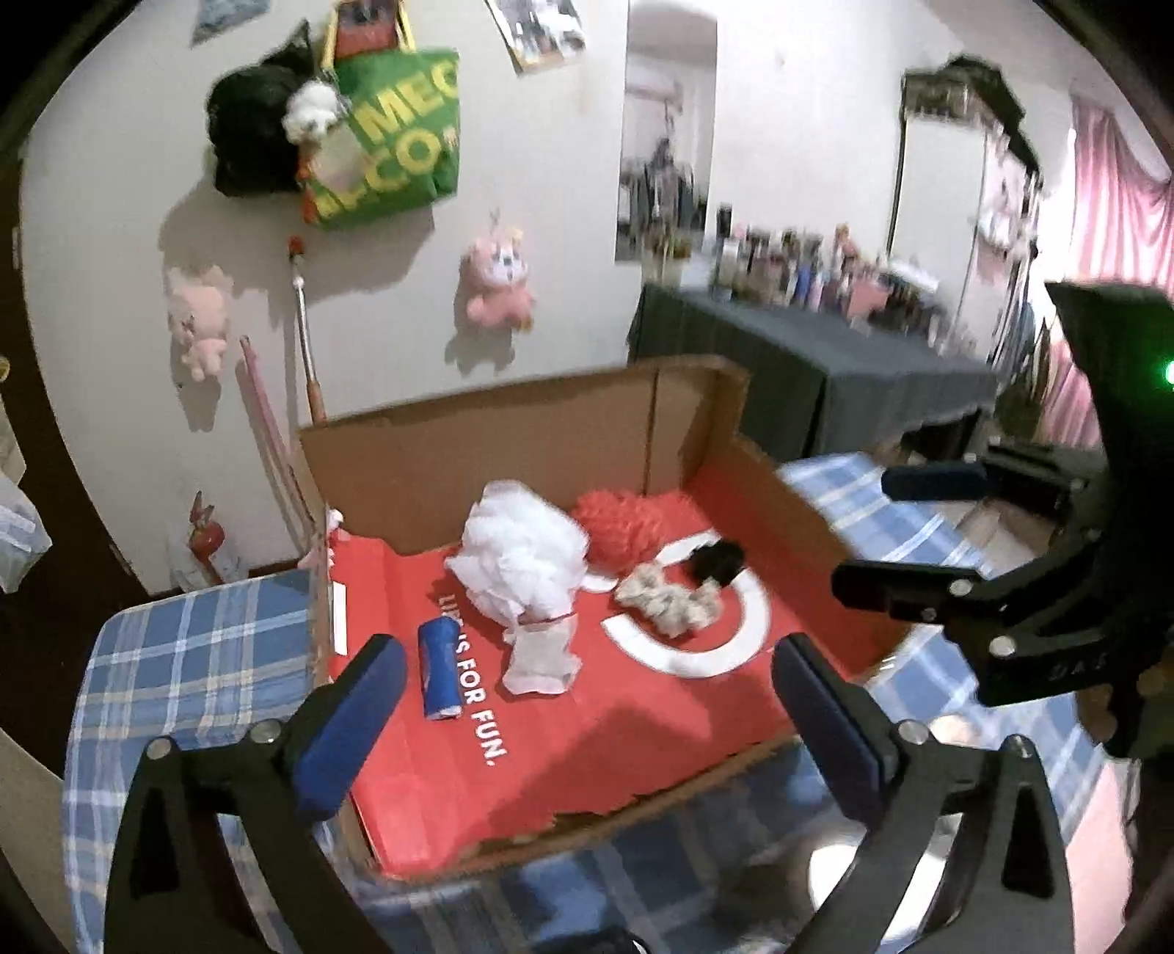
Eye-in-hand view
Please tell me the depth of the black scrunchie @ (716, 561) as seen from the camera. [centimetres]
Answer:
34.7cm
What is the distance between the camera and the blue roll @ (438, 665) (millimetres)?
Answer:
274mm
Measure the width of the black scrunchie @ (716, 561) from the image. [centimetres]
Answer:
5.0cm
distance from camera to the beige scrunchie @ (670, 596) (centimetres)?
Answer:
32.1cm
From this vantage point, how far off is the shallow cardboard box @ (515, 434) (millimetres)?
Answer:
345mm
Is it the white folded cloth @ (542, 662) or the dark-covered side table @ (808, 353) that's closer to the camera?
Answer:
The white folded cloth
